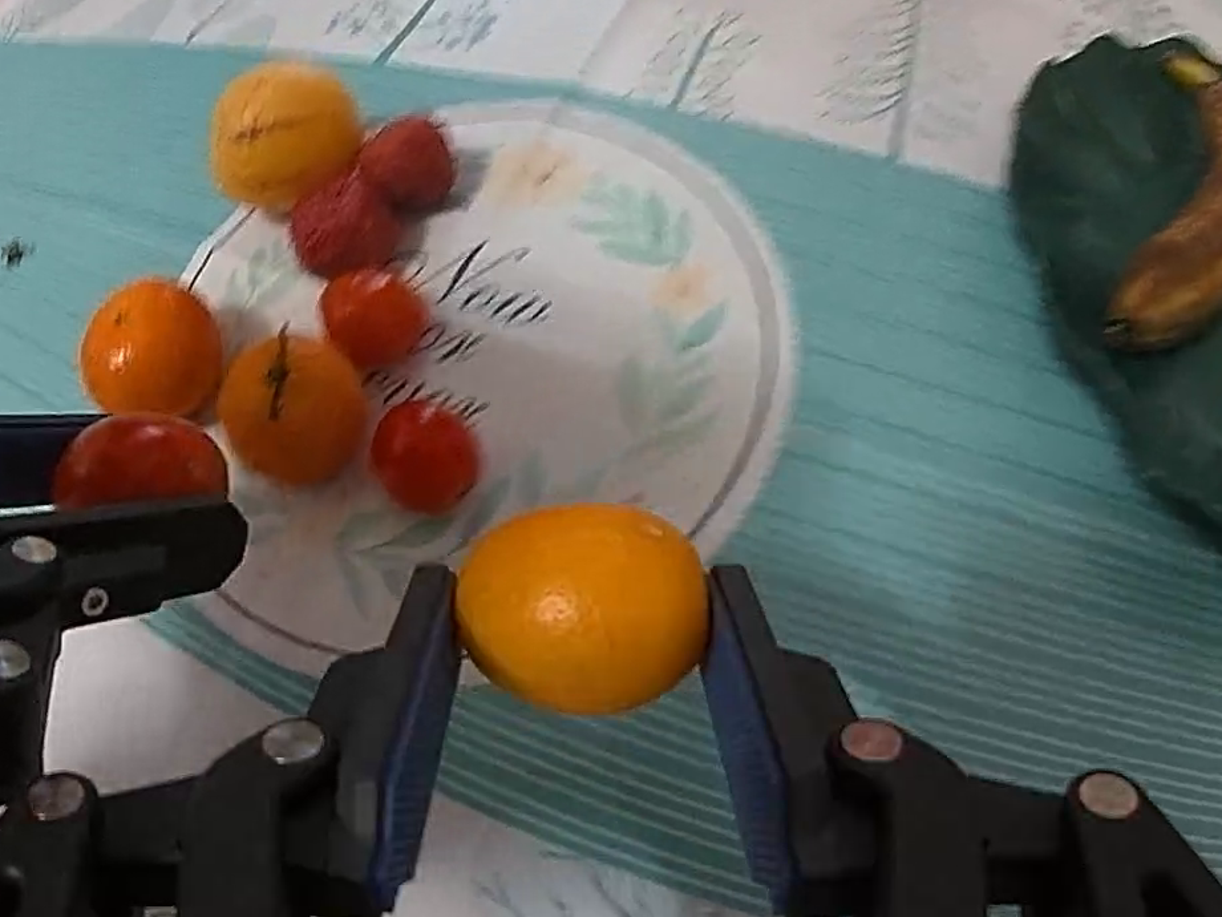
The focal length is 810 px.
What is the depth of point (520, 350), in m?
0.228
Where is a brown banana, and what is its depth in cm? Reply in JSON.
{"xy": [1213, 249], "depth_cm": 18.0}
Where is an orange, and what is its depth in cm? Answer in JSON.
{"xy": [578, 602], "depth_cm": 10.4}
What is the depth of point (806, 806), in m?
0.072
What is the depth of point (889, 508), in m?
0.191
